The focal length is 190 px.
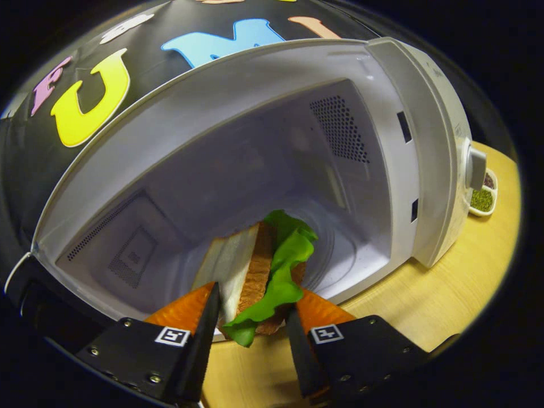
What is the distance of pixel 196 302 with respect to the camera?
0.09 m

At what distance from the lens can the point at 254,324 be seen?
8.7cm

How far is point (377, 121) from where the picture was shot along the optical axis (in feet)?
0.28

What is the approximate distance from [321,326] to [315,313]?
0.049 feet

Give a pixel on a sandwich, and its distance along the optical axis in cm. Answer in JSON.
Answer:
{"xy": [260, 271], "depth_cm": 10.6}

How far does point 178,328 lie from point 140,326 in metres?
0.02

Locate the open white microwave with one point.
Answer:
[428, 141]

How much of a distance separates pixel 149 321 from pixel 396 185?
180 millimetres

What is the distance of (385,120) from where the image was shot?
0.285 ft

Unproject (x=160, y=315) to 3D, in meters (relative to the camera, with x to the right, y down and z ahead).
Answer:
(-0.057, 0.069, 0.066)

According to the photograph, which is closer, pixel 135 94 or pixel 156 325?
pixel 156 325

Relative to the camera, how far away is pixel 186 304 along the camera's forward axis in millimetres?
84

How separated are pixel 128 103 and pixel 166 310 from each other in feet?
1.54

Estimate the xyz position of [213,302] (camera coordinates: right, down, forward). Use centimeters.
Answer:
(-3.6, 7.3, 9.7)

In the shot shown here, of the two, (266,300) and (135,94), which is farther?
(135,94)

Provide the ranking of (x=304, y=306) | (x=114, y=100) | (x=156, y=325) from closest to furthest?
(x=156, y=325) < (x=304, y=306) < (x=114, y=100)

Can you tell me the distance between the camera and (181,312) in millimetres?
74

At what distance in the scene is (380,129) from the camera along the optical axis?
8.9 centimetres

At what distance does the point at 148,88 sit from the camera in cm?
26.6
